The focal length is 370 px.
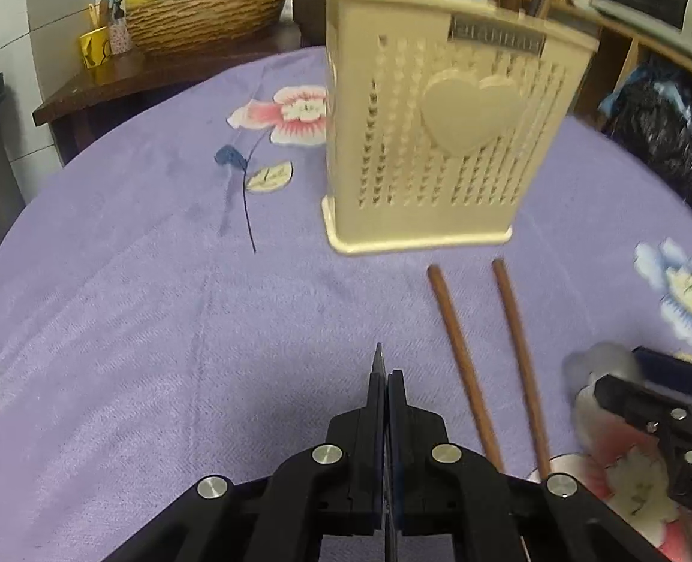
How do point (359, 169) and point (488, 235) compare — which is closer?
point (359, 169)

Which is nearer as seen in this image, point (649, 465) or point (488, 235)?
point (649, 465)

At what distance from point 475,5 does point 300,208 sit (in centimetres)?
17.5

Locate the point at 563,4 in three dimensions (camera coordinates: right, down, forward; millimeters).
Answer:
(545, -748, 639)

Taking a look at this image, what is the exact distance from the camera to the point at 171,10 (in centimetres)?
50.0

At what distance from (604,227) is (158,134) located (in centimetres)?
45.0

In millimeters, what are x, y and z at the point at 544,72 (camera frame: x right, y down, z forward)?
(97, -107, 144)

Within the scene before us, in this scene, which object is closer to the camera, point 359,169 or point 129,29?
point 359,169

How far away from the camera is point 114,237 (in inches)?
9.09

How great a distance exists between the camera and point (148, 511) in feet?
0.397

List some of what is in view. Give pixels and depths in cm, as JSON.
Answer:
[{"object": "round table", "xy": [116, 337], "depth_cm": 17.9}, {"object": "cream perforated utensil holder", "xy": [445, 127], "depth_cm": 16.8}, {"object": "woven basin", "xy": [205, 19], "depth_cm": 53.9}]

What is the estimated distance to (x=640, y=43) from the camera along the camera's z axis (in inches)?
18.73

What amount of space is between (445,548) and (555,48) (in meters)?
0.237

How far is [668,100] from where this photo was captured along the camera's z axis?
0.451m

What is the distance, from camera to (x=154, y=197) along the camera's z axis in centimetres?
26.1

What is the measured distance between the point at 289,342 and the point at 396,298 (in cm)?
6.5

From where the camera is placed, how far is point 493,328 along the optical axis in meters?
0.195

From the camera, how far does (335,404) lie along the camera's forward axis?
0.163 m
